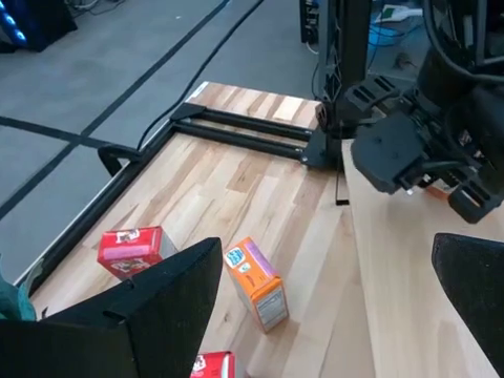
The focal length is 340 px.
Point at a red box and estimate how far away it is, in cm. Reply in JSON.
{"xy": [128, 250], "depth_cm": 41.2}
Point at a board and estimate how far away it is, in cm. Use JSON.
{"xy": [407, 274], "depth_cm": 35.0}
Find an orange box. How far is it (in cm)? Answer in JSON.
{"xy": [258, 284], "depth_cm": 37.7}
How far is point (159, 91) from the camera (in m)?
2.297
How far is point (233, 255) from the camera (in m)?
0.400
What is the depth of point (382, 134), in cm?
30.8
